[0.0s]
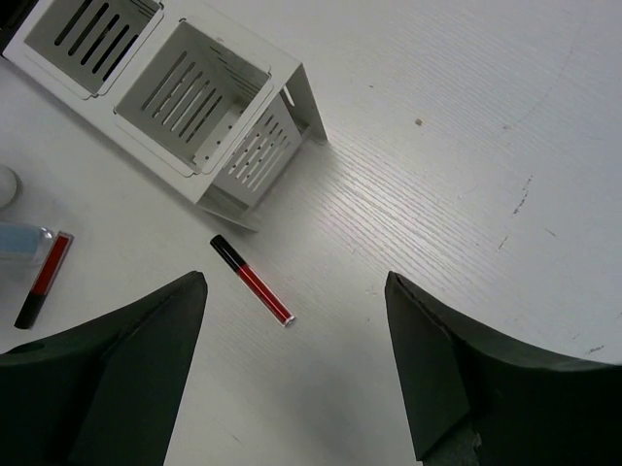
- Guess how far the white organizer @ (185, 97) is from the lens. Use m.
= 0.288
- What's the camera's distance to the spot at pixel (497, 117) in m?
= 0.328
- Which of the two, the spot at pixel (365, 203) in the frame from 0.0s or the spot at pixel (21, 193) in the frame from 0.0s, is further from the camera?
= spot at pixel (21, 193) in the frame from 0.0s
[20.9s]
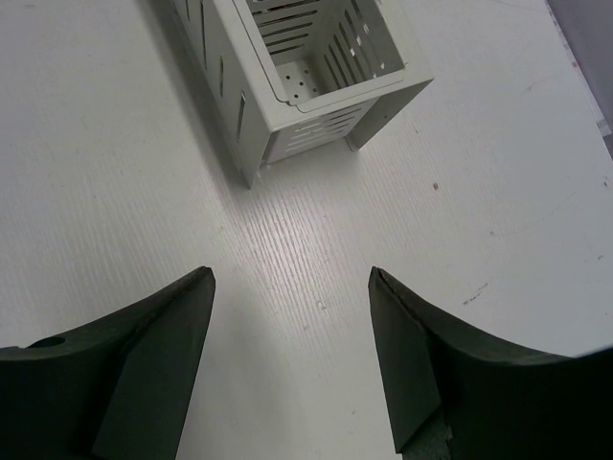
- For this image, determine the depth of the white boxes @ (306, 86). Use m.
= 0.313
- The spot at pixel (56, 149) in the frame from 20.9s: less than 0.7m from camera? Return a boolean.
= true
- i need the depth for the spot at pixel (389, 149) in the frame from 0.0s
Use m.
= 0.341
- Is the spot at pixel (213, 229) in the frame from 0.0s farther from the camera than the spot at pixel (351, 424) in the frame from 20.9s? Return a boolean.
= true
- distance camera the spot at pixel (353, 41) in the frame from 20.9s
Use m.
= 0.251
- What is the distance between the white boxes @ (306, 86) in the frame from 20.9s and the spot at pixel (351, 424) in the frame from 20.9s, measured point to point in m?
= 0.285
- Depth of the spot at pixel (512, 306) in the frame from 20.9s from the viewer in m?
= 0.360
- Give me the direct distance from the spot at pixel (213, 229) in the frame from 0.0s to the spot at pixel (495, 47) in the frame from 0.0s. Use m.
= 0.304
